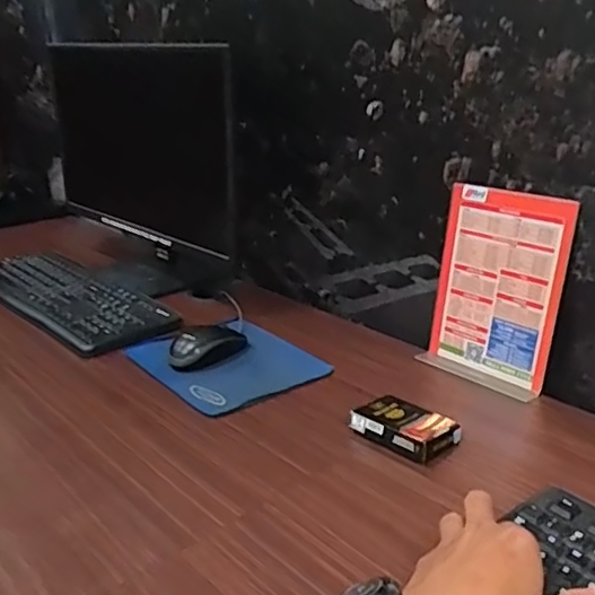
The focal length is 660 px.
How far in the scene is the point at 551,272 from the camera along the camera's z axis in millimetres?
700

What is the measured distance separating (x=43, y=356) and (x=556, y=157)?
2.143ft

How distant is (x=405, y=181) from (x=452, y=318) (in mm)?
183

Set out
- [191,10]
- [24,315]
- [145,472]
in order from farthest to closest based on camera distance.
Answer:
[191,10] → [24,315] → [145,472]

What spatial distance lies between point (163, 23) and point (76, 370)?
0.664 metres

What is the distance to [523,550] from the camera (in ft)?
1.236

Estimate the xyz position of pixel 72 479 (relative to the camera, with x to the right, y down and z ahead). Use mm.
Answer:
(-223, 180, 647)

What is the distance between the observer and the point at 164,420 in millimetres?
683

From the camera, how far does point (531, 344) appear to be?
0.728m

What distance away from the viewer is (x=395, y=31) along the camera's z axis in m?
0.787

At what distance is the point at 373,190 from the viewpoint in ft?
2.892

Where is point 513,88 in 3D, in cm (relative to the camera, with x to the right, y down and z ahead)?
(22.5, -21.8, 70.0)

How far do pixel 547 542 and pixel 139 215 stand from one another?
1.129 m

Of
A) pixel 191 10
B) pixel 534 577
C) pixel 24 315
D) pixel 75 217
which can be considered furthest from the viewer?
pixel 75 217

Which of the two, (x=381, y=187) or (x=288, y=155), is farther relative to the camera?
(x=288, y=155)

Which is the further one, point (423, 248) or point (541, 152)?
point (423, 248)

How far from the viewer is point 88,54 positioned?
1.091 meters

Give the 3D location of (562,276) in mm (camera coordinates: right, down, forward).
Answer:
(278, -22, 696)

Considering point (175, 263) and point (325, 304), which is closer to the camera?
point (325, 304)

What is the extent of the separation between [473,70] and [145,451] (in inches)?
20.96

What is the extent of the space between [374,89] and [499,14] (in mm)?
187

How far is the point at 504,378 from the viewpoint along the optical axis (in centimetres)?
75.8

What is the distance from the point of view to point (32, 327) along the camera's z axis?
886 millimetres
